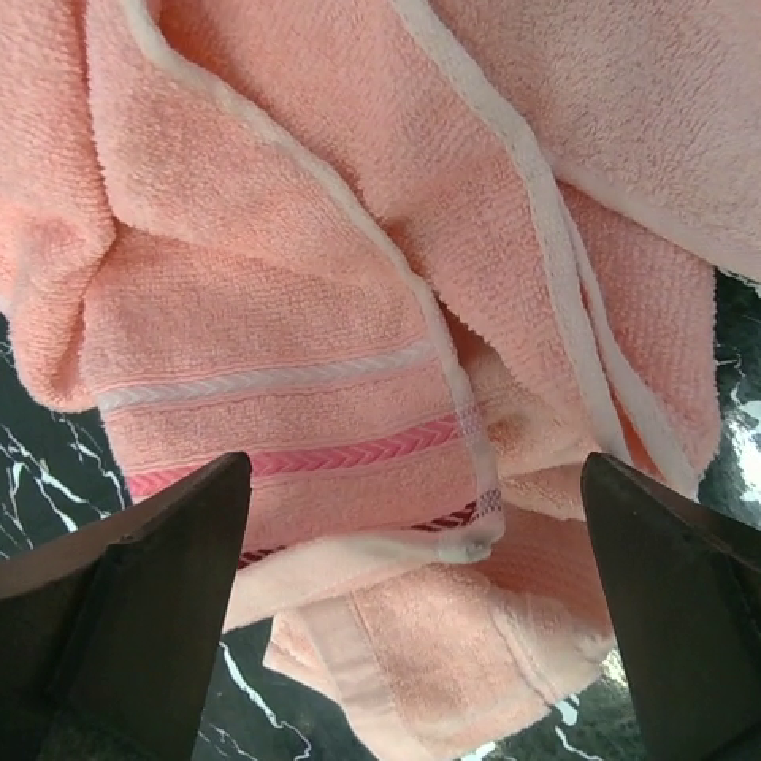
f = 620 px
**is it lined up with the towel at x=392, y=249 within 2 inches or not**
Yes

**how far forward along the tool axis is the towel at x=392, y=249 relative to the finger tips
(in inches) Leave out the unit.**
2.3

